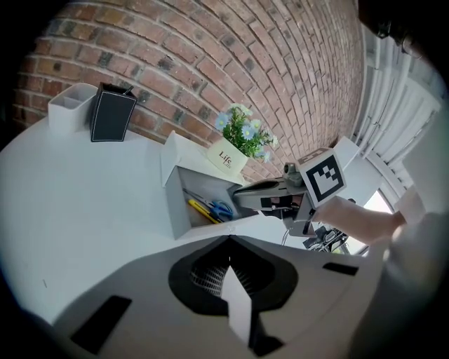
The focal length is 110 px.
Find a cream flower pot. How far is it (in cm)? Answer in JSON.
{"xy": [223, 155], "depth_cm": 28.7}
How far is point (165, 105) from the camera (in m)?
0.26
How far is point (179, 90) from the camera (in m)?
0.24
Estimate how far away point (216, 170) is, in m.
0.29
